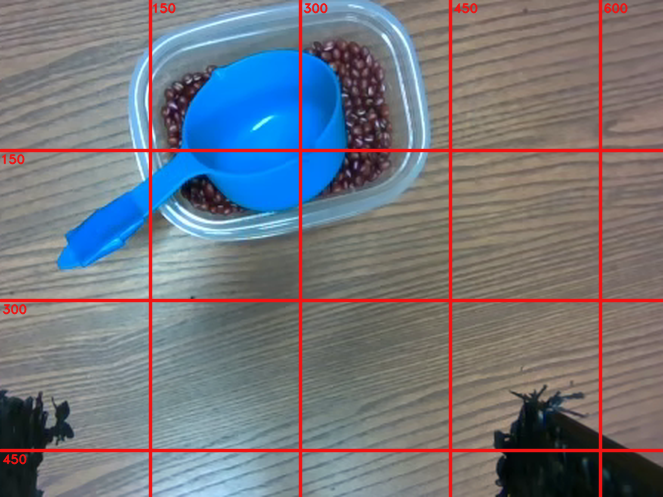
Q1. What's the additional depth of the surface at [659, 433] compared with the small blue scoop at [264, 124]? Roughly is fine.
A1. 4in

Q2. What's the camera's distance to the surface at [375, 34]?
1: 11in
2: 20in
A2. 1

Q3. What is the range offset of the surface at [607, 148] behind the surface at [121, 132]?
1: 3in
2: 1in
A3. 1

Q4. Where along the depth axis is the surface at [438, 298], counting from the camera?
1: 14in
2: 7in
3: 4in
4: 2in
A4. 1

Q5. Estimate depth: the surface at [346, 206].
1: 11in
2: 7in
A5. 1

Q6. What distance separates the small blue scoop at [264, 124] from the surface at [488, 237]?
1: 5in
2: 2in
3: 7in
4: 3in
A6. 3

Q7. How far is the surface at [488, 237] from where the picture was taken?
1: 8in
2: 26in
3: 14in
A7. 3

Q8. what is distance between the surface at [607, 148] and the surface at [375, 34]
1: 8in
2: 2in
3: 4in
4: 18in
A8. 1

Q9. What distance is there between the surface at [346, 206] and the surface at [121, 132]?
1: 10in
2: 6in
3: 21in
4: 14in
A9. 2

